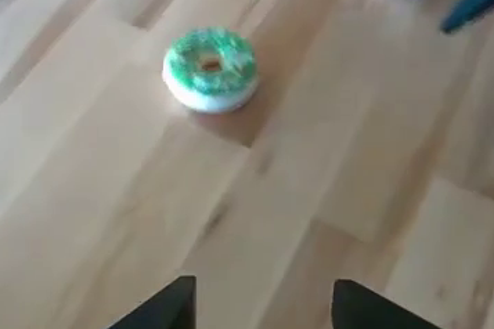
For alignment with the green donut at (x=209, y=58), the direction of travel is left.
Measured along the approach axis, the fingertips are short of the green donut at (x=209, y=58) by 156 mm.
